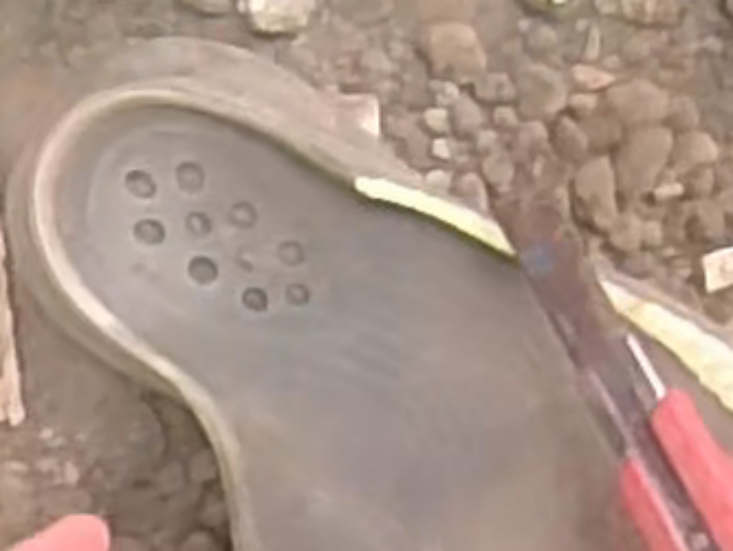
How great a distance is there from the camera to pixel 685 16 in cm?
49.0

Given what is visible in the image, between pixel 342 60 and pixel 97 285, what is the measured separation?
10.4 cm

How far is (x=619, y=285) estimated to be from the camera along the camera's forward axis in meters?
0.452

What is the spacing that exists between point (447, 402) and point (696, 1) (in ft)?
0.466

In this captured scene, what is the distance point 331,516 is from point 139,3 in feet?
0.536

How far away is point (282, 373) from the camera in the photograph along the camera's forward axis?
0.458 meters

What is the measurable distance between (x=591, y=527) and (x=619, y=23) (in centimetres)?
14.7

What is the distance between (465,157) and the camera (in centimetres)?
49.0

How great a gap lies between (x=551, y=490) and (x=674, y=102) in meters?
0.120

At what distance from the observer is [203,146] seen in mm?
444

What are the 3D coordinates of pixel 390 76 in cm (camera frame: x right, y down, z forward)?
(0.7, -5.9, 49.2)

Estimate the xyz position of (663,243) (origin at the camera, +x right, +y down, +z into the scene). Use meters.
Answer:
(0.087, -0.010, 0.491)

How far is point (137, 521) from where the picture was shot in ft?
1.599

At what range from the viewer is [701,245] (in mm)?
489

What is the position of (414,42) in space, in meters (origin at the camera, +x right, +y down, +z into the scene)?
(0.014, -0.069, 0.488)

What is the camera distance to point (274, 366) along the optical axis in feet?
1.504

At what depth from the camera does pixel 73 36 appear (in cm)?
48.4

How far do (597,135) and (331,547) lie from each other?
0.477 ft
